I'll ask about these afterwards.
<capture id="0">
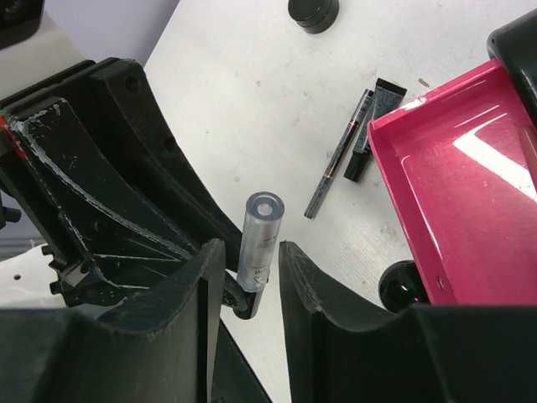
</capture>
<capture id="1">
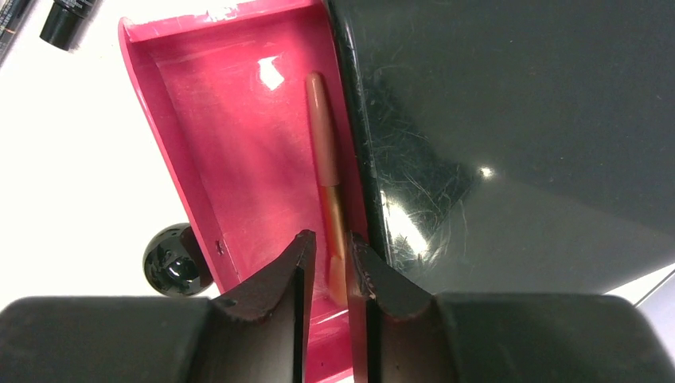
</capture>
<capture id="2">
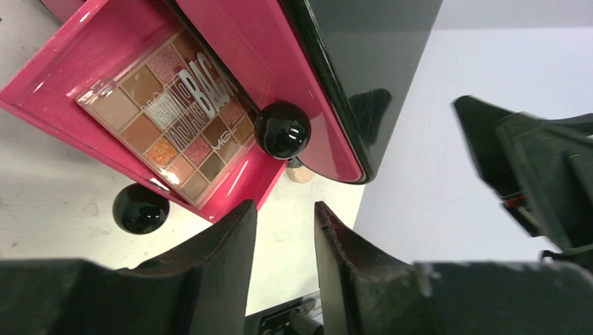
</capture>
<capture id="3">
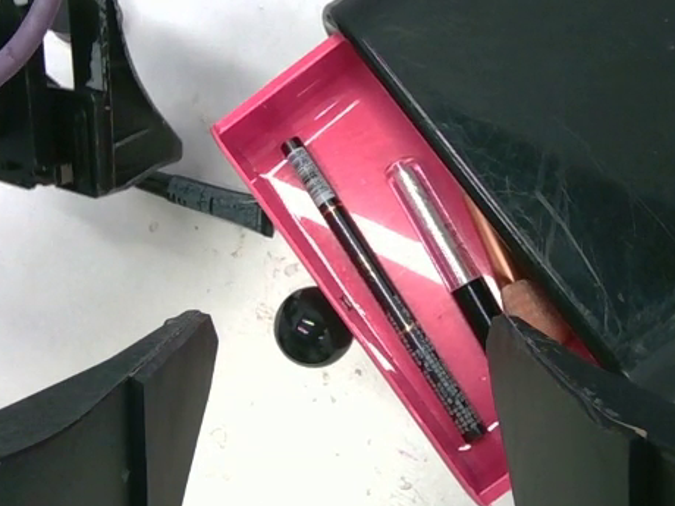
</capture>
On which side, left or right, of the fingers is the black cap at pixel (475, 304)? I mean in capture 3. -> Right.
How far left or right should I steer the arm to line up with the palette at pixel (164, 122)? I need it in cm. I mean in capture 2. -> Left: 7.5 cm.
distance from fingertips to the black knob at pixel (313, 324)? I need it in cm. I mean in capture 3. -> 8.5 cm.
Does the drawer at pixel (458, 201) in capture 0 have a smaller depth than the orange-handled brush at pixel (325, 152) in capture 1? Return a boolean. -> False
